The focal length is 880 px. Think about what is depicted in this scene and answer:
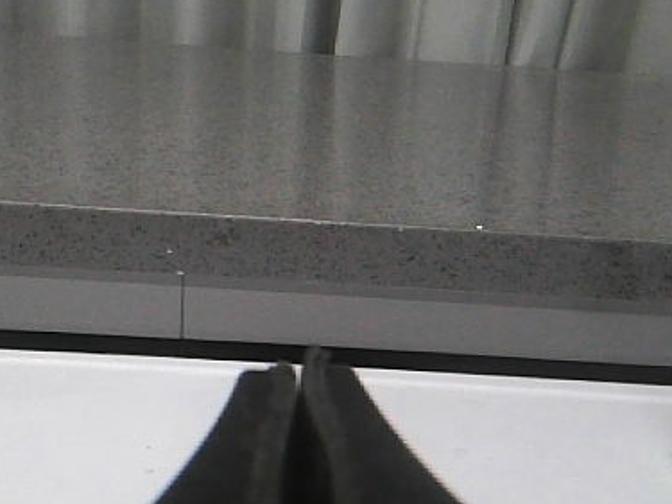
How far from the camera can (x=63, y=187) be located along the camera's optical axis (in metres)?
0.540

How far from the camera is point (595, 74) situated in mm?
1058

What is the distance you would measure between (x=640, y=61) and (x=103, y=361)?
90.5 cm

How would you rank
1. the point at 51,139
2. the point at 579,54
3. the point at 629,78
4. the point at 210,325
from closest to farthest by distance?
the point at 210,325
the point at 51,139
the point at 629,78
the point at 579,54

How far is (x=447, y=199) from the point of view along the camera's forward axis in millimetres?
569

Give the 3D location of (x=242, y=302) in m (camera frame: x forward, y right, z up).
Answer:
(0.541, -0.058, -0.031)

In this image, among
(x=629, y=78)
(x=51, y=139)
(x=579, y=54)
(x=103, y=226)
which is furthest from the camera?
(x=579, y=54)

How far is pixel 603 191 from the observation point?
0.613 metres

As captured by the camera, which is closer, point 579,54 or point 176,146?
point 176,146

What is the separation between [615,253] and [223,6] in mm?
727

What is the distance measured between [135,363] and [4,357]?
0.079 meters

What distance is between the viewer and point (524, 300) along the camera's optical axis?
54.3 centimetres

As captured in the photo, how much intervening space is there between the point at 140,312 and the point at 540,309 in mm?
247

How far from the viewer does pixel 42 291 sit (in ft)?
1.760

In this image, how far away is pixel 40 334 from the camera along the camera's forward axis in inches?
21.75

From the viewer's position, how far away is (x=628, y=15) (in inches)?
45.68

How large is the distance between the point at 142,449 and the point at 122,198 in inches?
6.08

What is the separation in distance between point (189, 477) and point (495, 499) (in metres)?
0.381

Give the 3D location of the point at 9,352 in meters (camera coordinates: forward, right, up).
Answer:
(0.539, -0.202, -0.062)

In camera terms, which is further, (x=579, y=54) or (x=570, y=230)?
(x=579, y=54)

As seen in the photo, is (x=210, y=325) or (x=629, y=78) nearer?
(x=210, y=325)

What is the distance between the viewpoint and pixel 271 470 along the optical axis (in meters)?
0.092

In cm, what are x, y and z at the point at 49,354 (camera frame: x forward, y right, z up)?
(54.1, -17.8, -6.3)
